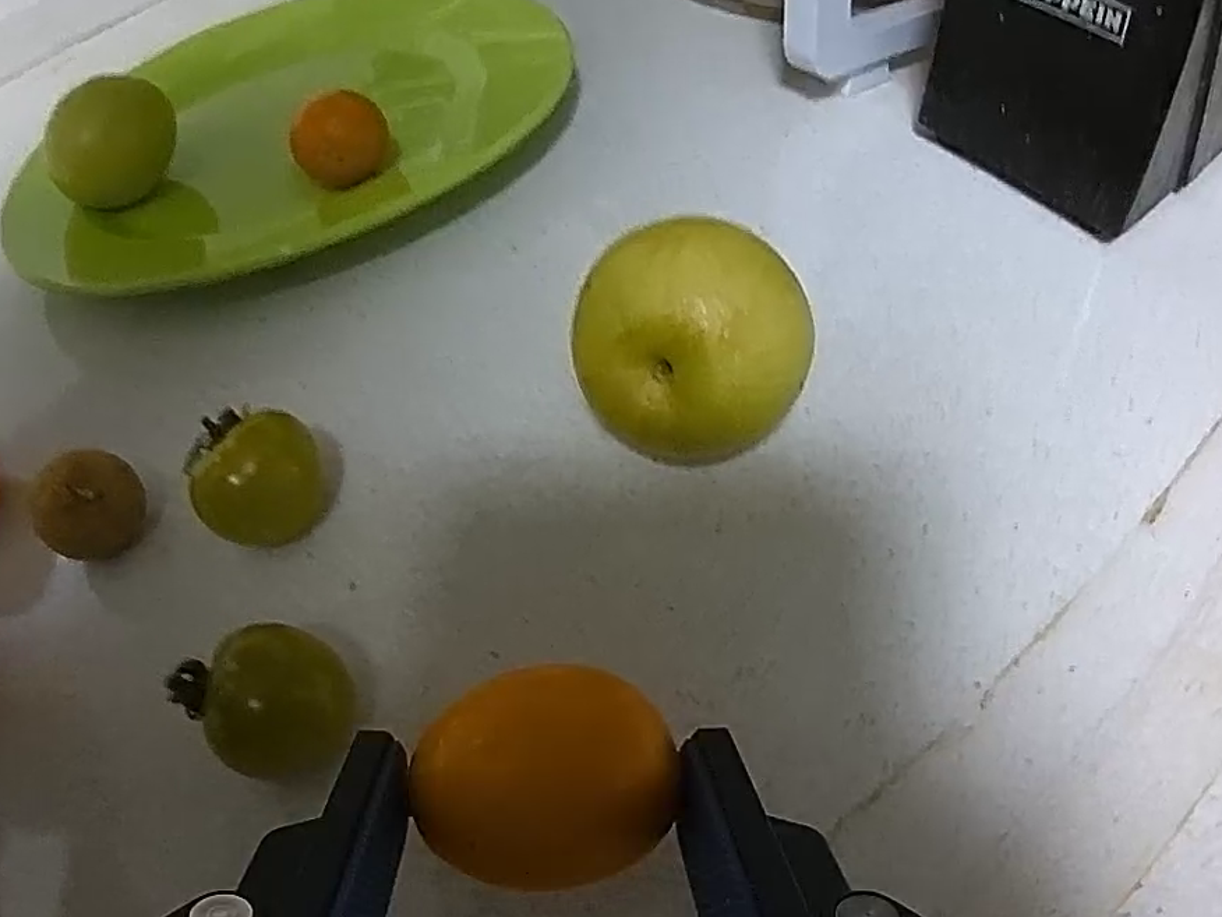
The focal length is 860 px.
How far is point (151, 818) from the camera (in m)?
0.149
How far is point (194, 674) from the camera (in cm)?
13.9
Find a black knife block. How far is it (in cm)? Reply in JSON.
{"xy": [1105, 42], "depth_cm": 17.8}
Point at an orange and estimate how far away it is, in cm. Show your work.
Pixel: (547, 779)
Edge pixels: (417, 821), (669, 737)
Apparent size = sqrt((669 - 417)**2 + (821 - 737)**2) = 266 px
Physical size ~ 3.6 cm
Depth = focal length * physical size / apparent size = 860 * 3.6 / 266 = 11.6 cm
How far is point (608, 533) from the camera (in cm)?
17.7
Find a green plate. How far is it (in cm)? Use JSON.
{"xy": [462, 67], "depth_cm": 29.4}
